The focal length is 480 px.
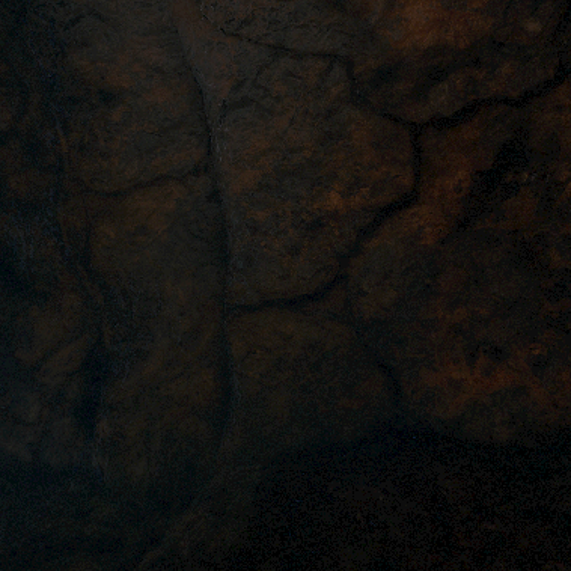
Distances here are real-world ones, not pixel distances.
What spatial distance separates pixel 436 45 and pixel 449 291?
1.94 m

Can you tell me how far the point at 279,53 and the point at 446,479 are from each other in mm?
3374

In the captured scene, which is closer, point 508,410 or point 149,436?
point 508,410

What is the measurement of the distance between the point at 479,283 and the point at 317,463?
1776 mm

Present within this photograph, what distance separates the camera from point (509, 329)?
136 inches

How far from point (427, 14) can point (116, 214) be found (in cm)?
316

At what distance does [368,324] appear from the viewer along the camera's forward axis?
3.84 m

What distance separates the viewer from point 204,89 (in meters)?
4.28

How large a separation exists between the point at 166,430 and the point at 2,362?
2.24 m

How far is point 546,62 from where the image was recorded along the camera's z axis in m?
3.22

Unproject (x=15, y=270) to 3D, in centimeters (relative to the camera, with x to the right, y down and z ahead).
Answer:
(-264, -17, 524)

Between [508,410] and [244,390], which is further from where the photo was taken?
[244,390]

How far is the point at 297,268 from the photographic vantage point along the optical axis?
156 inches

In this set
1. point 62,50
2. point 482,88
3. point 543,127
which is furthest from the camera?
point 62,50

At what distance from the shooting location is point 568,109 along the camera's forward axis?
3.16 m

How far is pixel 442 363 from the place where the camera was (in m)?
3.57

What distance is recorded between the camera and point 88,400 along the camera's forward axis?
4.81 meters

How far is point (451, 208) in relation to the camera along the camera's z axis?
3.62m

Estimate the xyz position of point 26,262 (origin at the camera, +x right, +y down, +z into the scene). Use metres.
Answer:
(-2.50, -0.24, 5.13)

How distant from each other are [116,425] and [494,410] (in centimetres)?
297

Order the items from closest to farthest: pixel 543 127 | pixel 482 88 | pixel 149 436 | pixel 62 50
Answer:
pixel 543 127 < pixel 482 88 < pixel 149 436 < pixel 62 50

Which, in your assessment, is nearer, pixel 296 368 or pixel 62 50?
pixel 296 368

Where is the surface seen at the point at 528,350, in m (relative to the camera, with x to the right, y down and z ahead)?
(1.78, 0.48, 3.36)
